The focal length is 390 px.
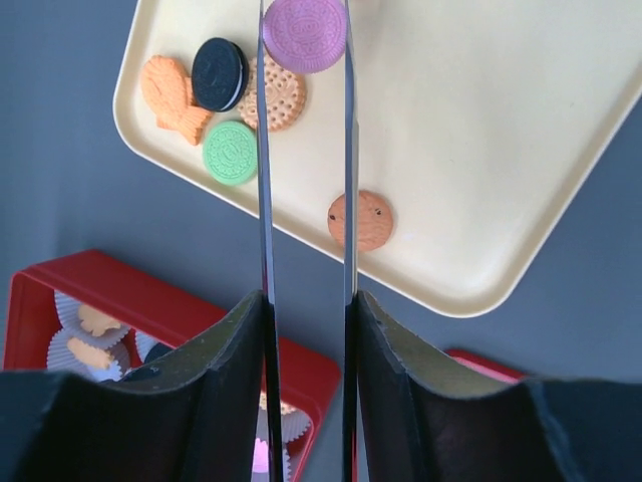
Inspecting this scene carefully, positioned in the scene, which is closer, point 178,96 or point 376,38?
point 376,38

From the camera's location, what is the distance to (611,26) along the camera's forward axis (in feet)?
0.685

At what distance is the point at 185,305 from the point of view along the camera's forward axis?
0.302 m

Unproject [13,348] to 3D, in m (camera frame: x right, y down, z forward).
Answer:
(-0.245, 0.083, 0.309)

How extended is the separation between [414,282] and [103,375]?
11.42 inches

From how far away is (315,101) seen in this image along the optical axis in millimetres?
259

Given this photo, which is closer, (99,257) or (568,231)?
(568,231)

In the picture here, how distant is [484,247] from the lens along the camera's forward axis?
0.822 ft

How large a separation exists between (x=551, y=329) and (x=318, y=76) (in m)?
0.222

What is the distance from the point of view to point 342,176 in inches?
10.44

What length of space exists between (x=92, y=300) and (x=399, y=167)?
23.1cm

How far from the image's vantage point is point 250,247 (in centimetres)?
29.6

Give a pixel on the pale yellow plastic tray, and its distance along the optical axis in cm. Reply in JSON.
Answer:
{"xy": [480, 150], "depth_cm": 23.9}

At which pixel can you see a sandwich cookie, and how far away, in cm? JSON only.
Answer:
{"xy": [305, 38], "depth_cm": 17.2}

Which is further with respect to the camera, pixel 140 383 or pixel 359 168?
pixel 359 168

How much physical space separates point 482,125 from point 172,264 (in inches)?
9.82

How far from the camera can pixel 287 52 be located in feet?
0.568

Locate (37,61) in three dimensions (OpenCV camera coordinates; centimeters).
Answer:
(-22.8, -14.7, 31.3)

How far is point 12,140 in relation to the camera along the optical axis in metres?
0.336
